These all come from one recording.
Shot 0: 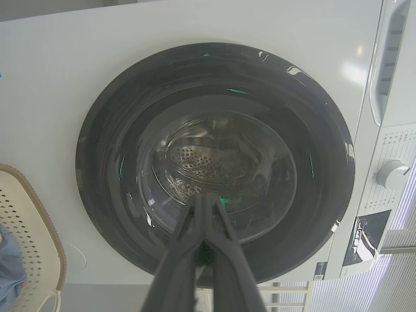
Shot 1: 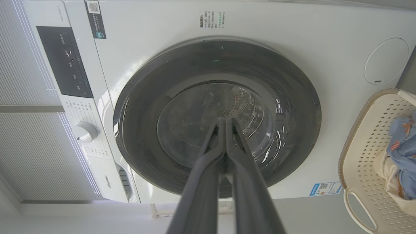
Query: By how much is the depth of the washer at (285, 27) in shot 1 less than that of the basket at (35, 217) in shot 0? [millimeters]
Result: 84 millimeters
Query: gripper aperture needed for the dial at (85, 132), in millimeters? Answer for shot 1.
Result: Roughly 49 millimeters
